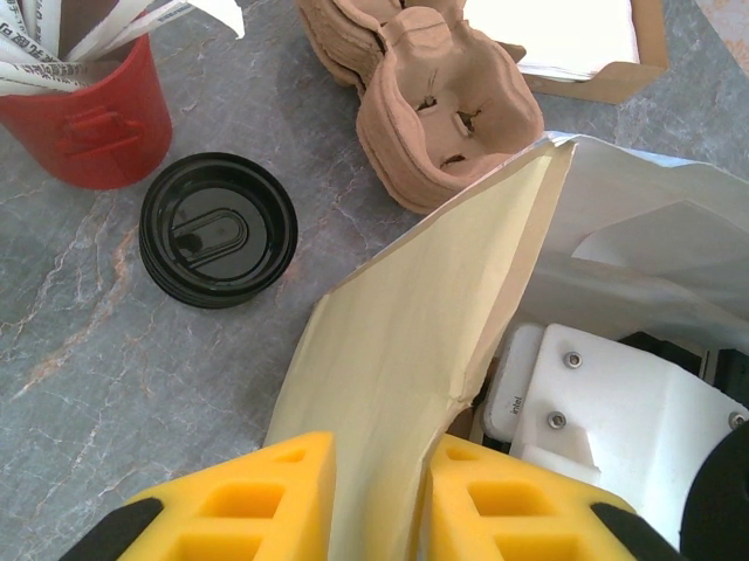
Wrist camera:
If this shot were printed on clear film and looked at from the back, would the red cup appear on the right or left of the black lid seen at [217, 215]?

right

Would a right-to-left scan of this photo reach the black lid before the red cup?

yes

